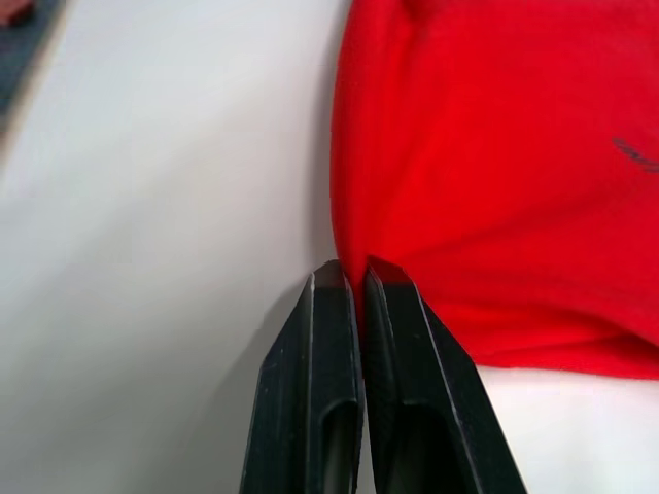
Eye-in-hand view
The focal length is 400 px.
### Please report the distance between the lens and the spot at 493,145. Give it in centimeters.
12.6 centimeters

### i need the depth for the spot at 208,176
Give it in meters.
0.111 meters

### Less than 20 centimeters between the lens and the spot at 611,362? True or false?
True

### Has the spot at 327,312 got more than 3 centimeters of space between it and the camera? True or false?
True

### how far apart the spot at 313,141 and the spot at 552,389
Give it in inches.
3.7 inches

